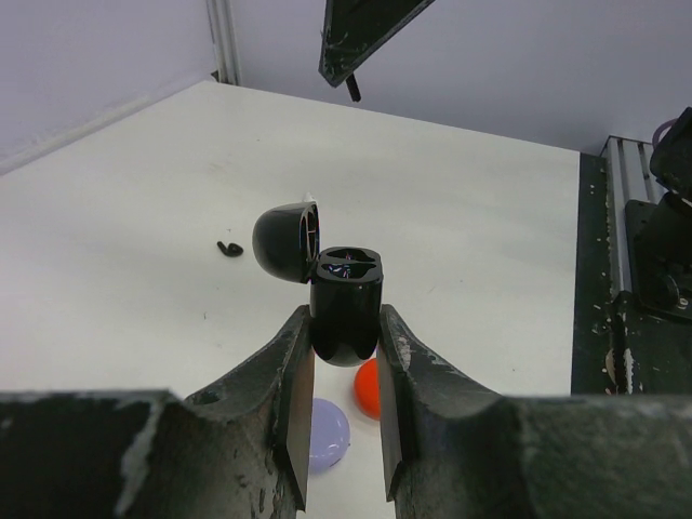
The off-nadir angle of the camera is 49°.
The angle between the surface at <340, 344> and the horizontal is 73°.
